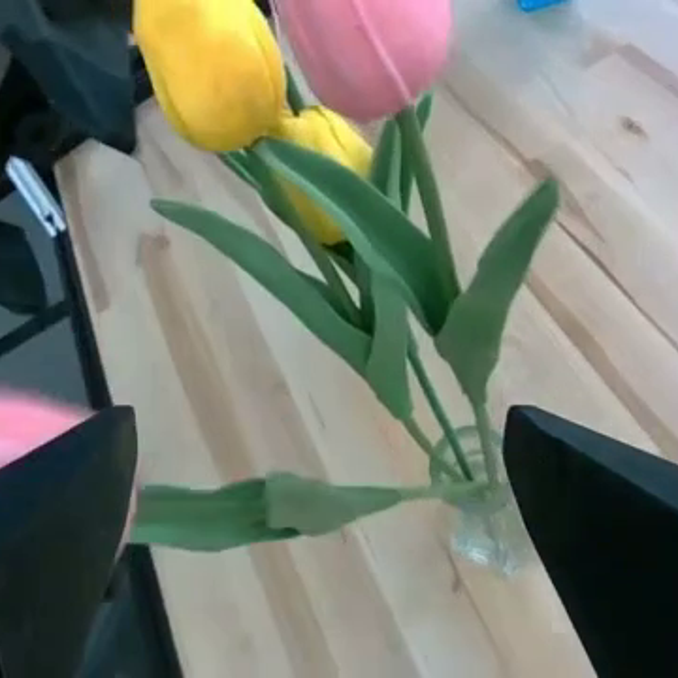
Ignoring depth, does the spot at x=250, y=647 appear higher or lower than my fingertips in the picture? lower
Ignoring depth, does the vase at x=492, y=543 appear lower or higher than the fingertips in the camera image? lower
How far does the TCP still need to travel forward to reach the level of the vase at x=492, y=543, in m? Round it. 0.19 meters
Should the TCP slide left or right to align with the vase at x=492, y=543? right
